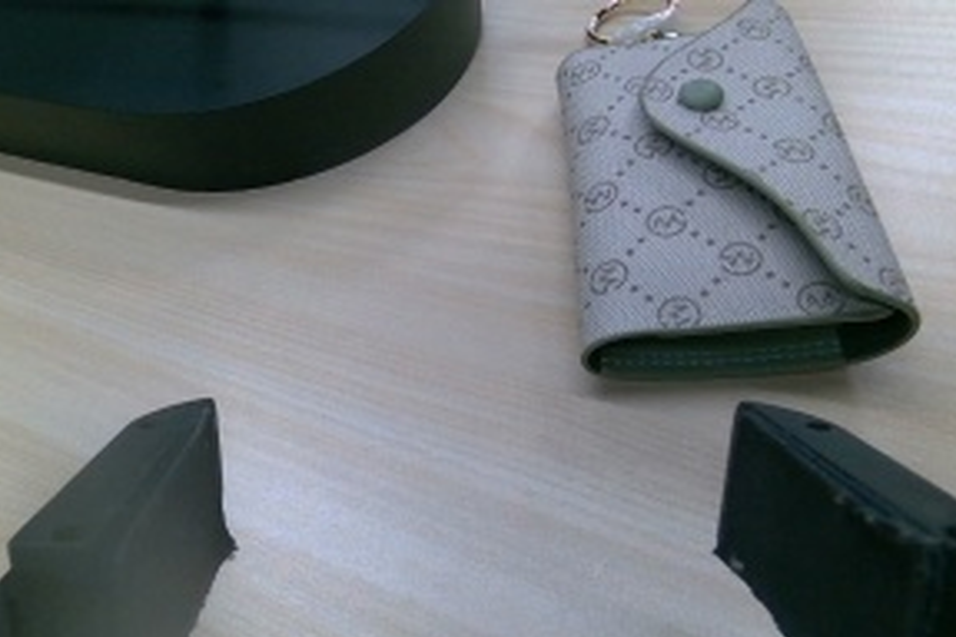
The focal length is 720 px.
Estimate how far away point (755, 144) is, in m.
0.159
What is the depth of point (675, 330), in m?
0.148
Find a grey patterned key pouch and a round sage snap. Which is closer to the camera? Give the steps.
Grey patterned key pouch: at (741, 283), depth ≈ 14.8 cm
Round sage snap: at (698, 94), depth ≈ 16.9 cm
Comparison: 14.8 < 16.9
Closer: grey patterned key pouch
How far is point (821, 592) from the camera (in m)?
0.078
